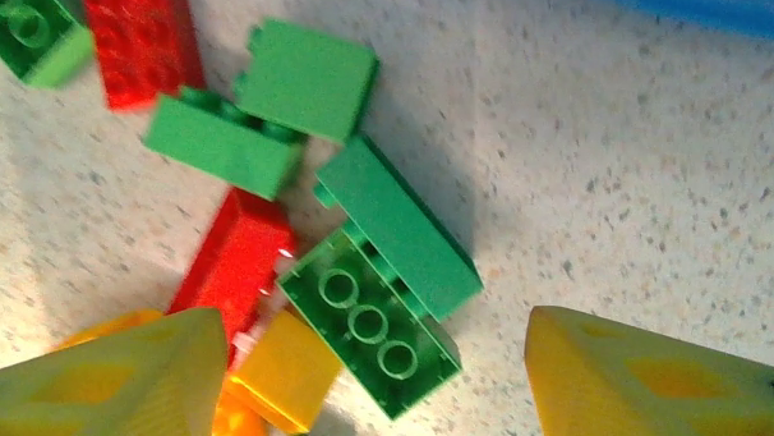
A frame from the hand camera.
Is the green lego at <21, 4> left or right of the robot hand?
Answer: left
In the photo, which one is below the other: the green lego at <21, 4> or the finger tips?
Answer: the finger tips
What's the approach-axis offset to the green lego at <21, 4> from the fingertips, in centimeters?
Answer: approximately 11.6 centimeters
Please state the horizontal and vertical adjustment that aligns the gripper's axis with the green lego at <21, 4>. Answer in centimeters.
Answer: left by 12.8 centimeters / up by 3.9 centimeters
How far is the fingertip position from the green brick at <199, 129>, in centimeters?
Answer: approximately 10.1 centimeters
